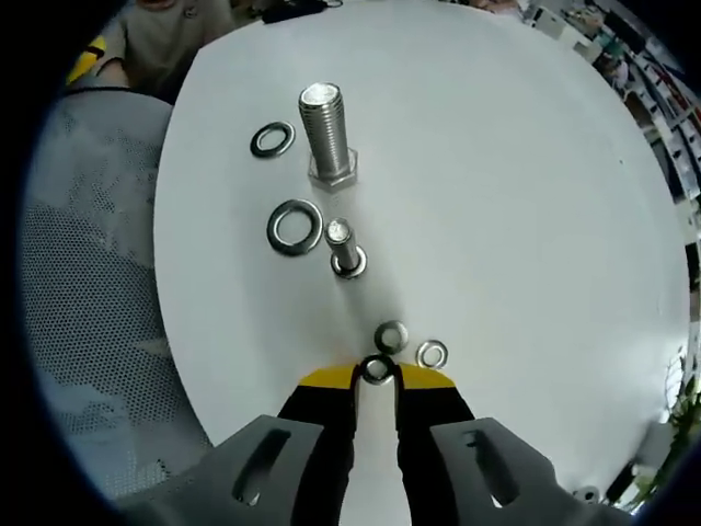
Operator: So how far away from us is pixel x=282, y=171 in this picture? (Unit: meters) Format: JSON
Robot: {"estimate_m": 0.143}
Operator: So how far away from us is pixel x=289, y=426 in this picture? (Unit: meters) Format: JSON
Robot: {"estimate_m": 0.055}
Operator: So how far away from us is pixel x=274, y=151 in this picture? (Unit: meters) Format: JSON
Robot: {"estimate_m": 0.145}
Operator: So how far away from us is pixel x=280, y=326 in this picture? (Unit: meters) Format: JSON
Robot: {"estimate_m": 0.127}
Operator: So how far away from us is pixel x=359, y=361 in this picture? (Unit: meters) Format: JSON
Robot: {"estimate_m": 0.124}
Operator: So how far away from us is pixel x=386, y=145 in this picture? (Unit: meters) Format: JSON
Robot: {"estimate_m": 0.147}
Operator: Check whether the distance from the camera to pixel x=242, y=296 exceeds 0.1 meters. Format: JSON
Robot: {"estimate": true}
